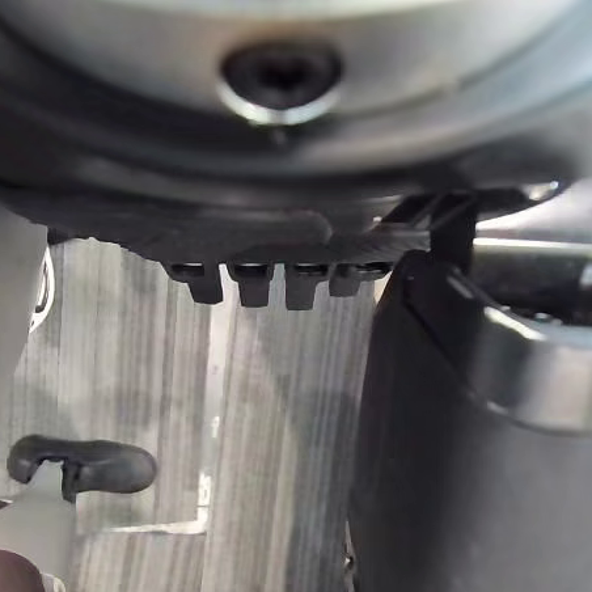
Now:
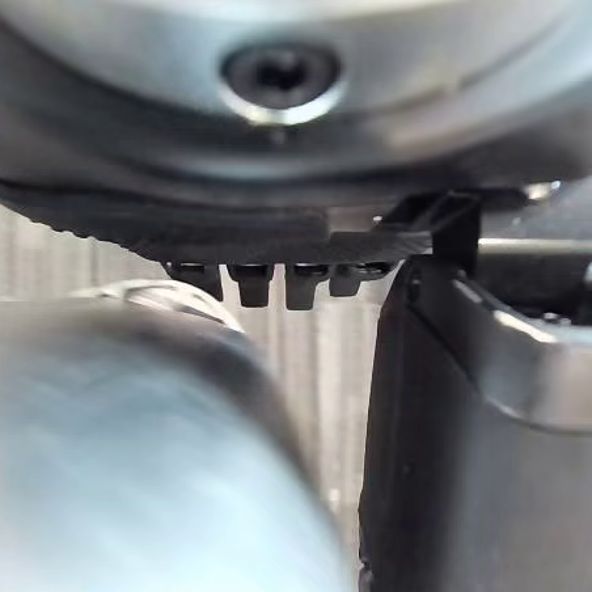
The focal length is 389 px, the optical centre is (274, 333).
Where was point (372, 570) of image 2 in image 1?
on the gripper
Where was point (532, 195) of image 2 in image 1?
moved
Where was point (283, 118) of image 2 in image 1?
moved
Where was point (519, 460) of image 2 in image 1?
moved
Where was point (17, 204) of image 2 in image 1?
on the gripper
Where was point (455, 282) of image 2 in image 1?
on the gripper
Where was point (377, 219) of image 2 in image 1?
on the gripper
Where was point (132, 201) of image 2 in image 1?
on the gripper
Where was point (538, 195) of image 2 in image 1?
moved
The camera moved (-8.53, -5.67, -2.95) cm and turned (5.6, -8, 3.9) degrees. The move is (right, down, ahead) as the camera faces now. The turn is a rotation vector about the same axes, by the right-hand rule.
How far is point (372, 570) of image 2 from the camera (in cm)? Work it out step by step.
Same point in image 1: it moves with the camera, so can't triangulate
Depth ≈ 6.2 cm
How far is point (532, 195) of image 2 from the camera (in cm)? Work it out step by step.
Same point in image 1: it moved, so can't triangulate
Depth ≈ 4.8 cm
